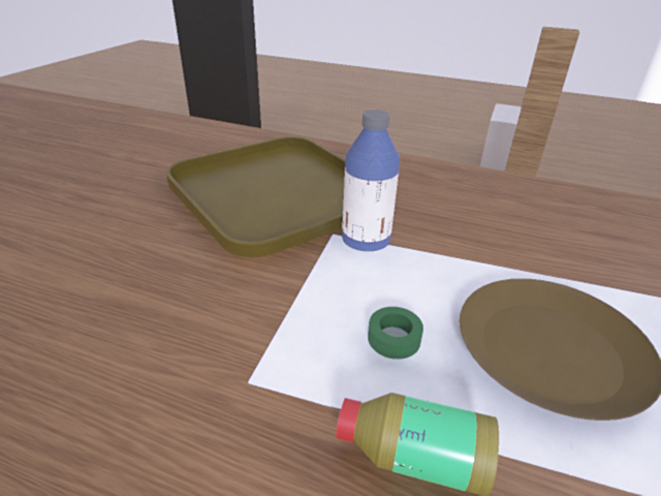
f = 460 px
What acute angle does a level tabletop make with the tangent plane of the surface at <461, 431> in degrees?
Approximately 11°.

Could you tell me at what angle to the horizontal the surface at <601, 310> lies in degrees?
Approximately 34°.

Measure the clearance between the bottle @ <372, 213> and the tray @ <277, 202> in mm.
Approximately 5 mm.

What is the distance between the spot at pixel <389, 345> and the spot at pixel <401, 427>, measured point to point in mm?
Approximately 112 mm.

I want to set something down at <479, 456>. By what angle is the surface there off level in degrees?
Approximately 39°.

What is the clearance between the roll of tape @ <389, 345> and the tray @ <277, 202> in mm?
Approximately 165 mm.

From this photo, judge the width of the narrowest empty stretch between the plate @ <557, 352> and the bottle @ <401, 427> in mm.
Approximately 46 mm.

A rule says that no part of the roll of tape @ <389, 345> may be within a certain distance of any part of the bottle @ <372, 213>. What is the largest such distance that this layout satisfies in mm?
Approximately 122 mm.

